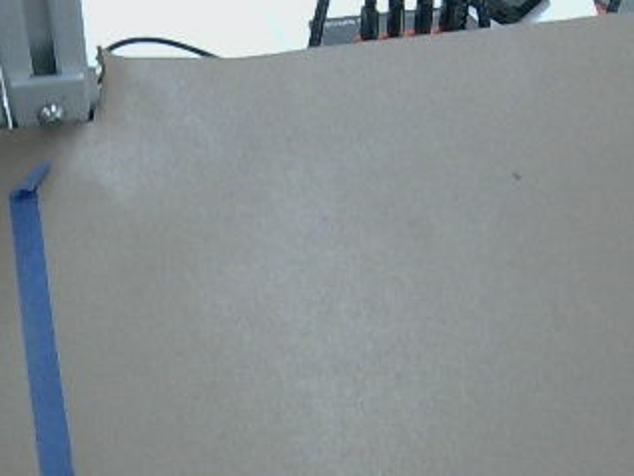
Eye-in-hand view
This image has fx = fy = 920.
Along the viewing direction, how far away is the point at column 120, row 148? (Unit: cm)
34.5 centimeters
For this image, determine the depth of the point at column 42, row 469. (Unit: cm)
27.0 centimeters
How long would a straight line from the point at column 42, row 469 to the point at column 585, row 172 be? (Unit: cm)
23.3 centimeters
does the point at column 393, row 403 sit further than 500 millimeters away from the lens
No
